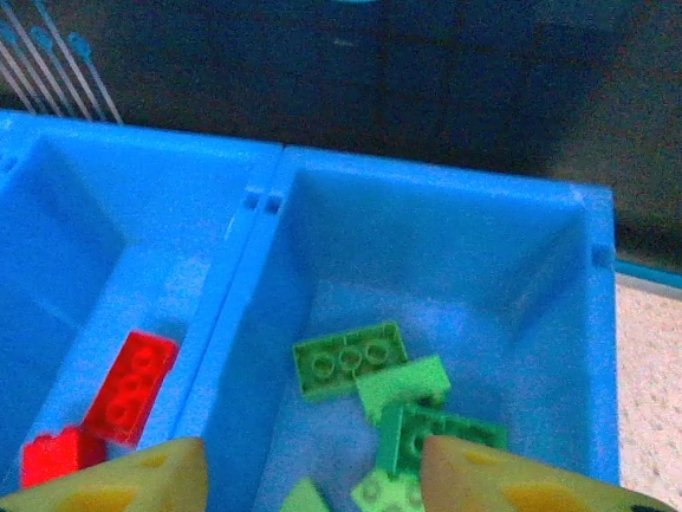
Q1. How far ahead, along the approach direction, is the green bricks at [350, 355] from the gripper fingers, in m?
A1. 0.161 m.

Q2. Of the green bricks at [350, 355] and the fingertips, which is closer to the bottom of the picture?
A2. The fingertips.

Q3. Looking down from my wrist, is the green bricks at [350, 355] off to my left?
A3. No.

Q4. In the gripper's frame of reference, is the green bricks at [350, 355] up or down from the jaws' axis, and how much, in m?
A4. 0.085 m down.

